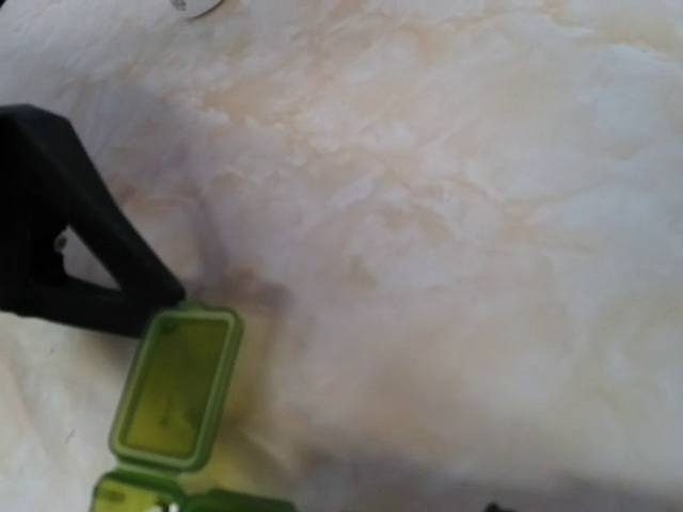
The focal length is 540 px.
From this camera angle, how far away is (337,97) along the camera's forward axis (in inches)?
7.16

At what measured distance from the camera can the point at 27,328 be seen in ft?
0.64

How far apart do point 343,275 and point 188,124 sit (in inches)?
4.22

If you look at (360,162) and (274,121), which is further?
(274,121)

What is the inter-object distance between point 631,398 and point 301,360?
0.08 m

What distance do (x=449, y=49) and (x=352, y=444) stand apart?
12.7 cm

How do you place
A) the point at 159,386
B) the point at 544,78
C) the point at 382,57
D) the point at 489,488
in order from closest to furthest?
the point at 489,488 → the point at 159,386 → the point at 544,78 → the point at 382,57

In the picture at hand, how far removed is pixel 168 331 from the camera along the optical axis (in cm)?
13.6

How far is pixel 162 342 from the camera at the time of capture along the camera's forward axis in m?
0.13

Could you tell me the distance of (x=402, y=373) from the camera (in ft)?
0.41

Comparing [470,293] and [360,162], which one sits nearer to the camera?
[470,293]

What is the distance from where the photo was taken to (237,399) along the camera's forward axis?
0.460ft

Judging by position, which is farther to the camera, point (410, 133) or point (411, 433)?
point (410, 133)

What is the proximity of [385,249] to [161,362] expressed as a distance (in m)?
0.07

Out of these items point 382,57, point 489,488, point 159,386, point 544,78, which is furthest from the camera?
point 382,57

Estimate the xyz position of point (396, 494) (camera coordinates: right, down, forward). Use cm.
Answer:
(1.3, 5.2, 11.2)

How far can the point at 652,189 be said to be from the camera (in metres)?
0.12

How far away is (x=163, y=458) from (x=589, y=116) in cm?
13.9

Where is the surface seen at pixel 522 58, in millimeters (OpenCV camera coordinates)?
(57, -61, 157)

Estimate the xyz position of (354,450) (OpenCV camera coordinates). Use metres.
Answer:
(0.004, 0.045, 0.121)

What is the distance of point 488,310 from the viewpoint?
12.4 cm

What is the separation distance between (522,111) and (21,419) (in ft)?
0.63

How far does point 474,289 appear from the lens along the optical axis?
0.420 ft
